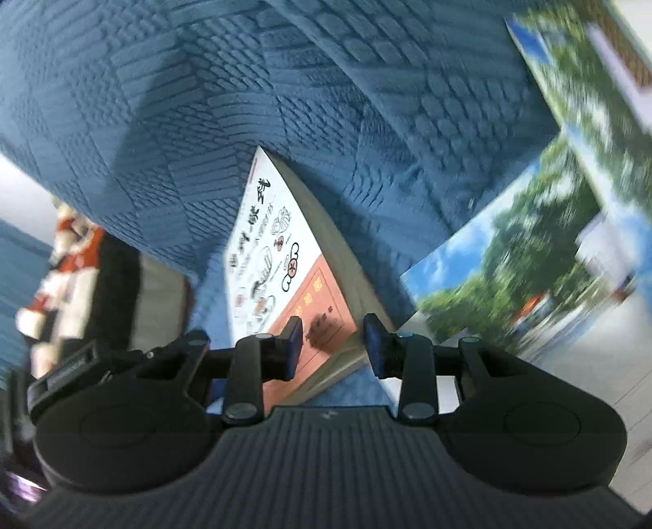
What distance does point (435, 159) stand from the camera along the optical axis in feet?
0.479

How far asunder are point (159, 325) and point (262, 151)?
27.1cm

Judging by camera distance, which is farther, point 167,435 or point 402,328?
point 402,328

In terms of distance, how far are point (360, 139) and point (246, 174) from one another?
0.412 feet

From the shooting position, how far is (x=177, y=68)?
150mm

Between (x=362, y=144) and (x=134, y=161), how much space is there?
0.201 meters

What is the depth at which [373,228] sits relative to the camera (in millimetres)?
197

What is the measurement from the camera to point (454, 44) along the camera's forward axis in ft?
0.344

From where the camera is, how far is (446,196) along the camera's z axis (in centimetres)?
16.4

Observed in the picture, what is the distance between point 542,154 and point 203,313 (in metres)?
0.364

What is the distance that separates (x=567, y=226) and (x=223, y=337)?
11.78 inches

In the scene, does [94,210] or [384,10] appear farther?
[94,210]

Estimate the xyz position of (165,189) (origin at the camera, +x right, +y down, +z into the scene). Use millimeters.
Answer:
(-162, -64, 261)

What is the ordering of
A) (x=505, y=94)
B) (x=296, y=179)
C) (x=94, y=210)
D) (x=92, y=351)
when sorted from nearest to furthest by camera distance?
(x=505, y=94)
(x=92, y=351)
(x=296, y=179)
(x=94, y=210)

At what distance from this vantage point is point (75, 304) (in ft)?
1.056

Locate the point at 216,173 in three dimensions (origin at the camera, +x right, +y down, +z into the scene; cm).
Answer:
(-10.5, -7.4, 25.7)

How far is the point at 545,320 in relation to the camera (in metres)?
0.108

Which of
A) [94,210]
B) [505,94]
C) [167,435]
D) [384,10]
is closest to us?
[167,435]

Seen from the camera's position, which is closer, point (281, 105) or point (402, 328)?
point (402, 328)

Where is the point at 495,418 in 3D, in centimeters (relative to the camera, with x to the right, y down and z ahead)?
(3.3, 3.4, 4.9)

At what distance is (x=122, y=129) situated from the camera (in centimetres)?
18.9

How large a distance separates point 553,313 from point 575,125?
3.52 inches

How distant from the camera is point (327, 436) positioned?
50 millimetres
